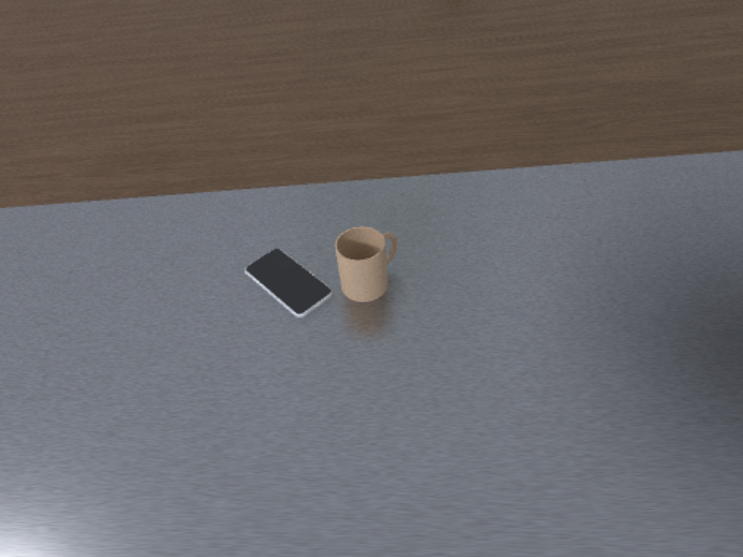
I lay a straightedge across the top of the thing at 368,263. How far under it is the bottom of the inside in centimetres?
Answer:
9.0 centimetres.
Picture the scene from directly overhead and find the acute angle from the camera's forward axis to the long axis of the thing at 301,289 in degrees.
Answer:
40 degrees.
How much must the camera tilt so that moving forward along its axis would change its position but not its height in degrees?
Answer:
47 degrees.
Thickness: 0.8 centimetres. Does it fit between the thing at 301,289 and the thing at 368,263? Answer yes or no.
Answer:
Yes.
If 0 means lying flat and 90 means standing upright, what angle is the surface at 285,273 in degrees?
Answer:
0 degrees.
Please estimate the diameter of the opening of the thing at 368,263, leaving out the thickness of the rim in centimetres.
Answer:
7.3 centimetres.
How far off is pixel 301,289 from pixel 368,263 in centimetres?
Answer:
14.3 centimetres.
